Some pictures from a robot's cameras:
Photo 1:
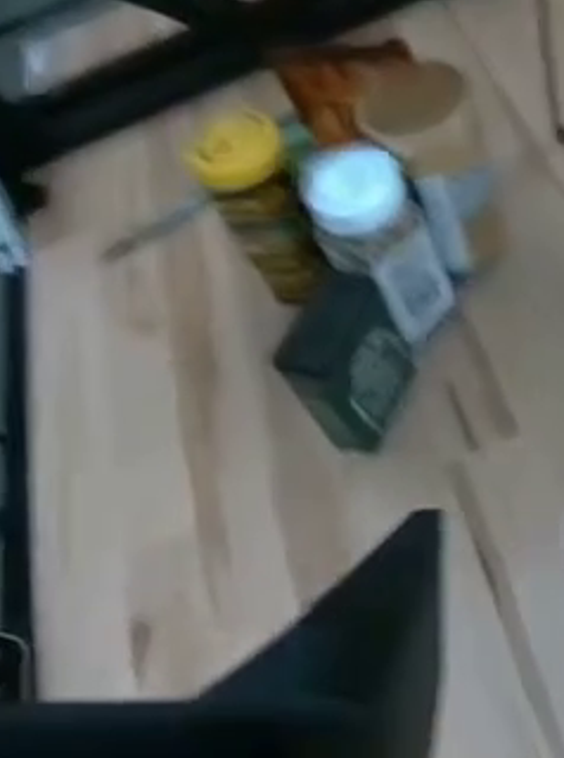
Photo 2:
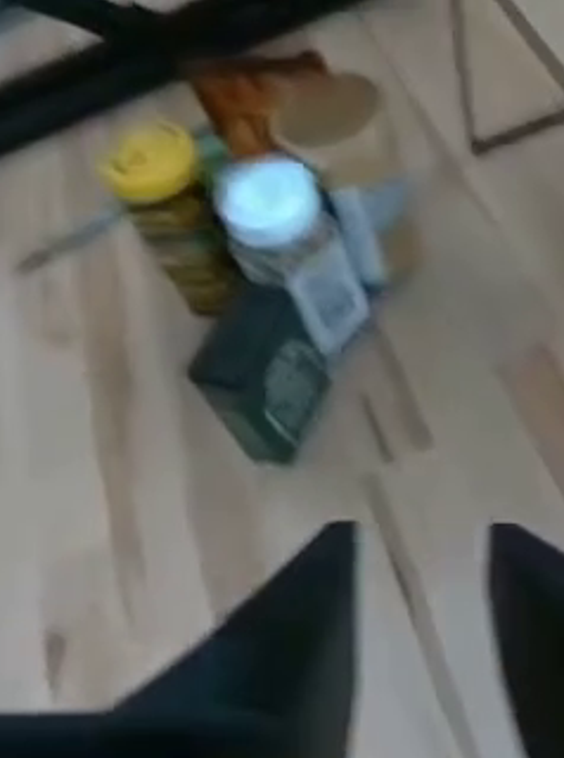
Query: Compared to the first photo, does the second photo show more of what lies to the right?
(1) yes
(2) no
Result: (1) yes
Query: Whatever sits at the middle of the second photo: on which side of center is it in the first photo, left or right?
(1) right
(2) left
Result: (1) right
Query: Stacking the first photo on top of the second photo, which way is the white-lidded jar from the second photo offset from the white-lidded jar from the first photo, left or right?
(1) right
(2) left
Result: (2) left
